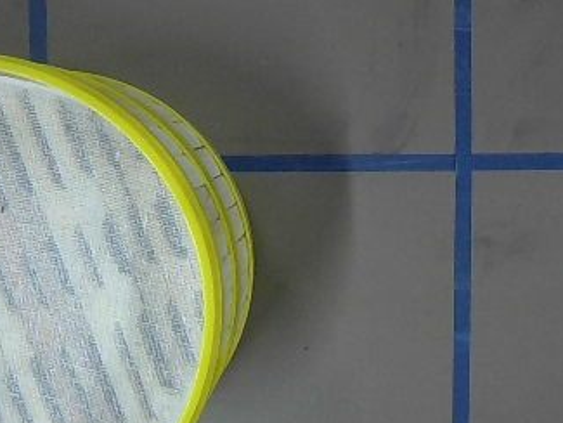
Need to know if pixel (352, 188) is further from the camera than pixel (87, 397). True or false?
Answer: True.
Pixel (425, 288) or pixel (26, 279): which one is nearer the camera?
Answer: Pixel (26, 279).
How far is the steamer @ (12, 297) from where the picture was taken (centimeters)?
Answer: Around 39.8 cm.
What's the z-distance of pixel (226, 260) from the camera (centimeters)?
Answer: Around 37.3 cm.
